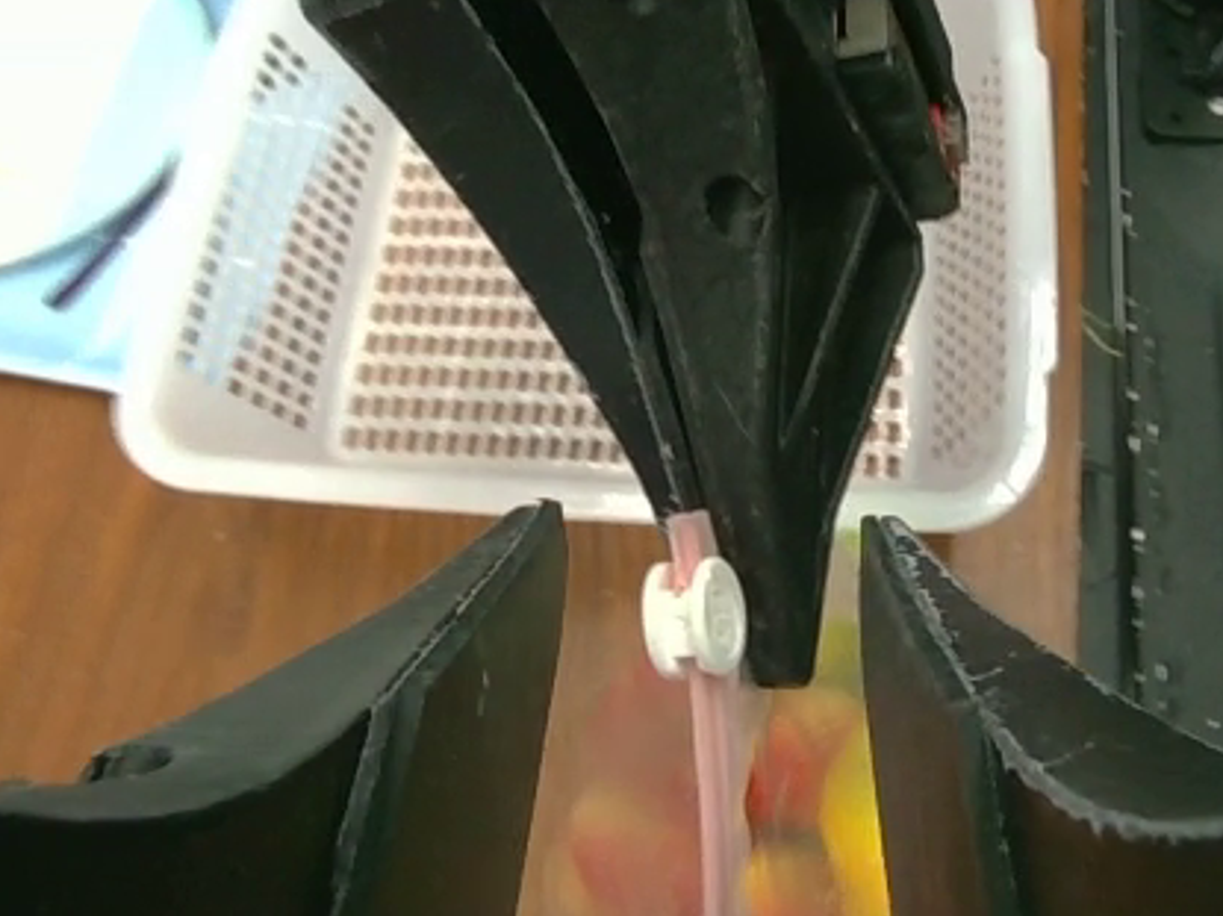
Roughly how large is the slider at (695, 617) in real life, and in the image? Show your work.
Real span ≈ 1.4 cm
Endpoints: (643, 617), (744, 617)
Apparent span = 744 - 643 = 101 px
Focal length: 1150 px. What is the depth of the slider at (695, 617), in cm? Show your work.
Depth = focal length · real span / apparent span = 1150 · 1.4 / 101 = 15.9 cm
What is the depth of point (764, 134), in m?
0.140
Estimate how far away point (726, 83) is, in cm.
13.3
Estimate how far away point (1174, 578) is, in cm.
49.0
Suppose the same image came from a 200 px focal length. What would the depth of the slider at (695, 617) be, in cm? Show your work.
Depth = focal length · real span / apparent span = 200 · 1.4 / 101 = 2.8 cm
